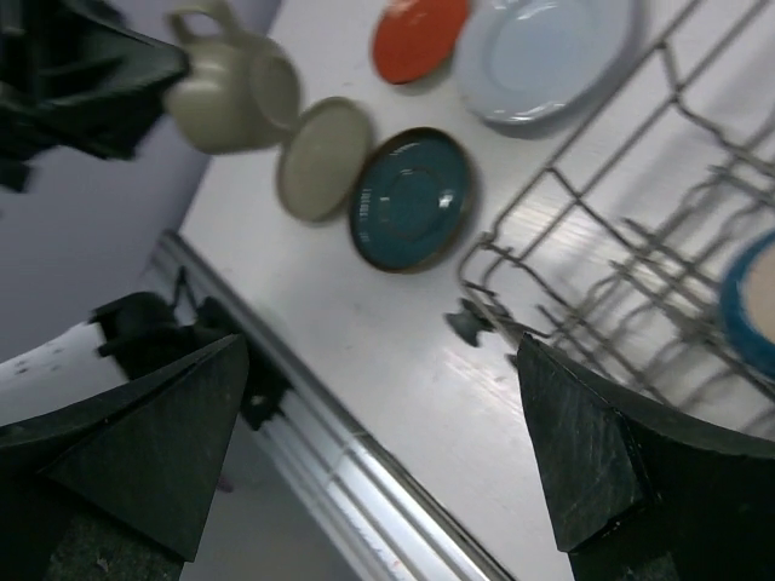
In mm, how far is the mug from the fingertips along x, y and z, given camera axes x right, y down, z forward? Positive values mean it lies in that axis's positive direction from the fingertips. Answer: (-75, -113, 89)
